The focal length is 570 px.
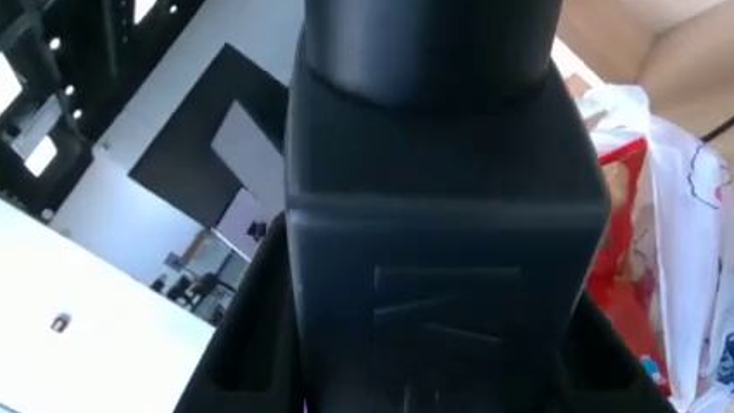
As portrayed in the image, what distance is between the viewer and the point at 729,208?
0.361m

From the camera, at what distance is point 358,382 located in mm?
79

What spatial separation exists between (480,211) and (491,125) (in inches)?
0.50

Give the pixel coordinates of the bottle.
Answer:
(434, 228)

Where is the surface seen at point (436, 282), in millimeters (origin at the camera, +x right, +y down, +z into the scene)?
(8, 9, 65)

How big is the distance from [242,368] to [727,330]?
355mm

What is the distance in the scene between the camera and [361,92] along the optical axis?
0.225 ft

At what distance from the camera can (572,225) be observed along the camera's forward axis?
6.0 cm

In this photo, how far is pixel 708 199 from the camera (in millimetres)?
365

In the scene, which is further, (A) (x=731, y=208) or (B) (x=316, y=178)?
(A) (x=731, y=208)

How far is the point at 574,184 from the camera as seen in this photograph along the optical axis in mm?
62

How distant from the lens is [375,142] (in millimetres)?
65

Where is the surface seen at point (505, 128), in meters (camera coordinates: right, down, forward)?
(0.016, -0.009, 0.067)

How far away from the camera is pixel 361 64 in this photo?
67mm

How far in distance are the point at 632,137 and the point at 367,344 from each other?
0.422m

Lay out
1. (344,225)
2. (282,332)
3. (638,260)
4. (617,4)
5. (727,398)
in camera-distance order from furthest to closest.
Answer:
(617,4) > (638,260) > (727,398) > (282,332) > (344,225)

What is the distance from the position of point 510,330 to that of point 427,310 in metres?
0.012

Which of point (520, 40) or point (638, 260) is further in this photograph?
point (638, 260)
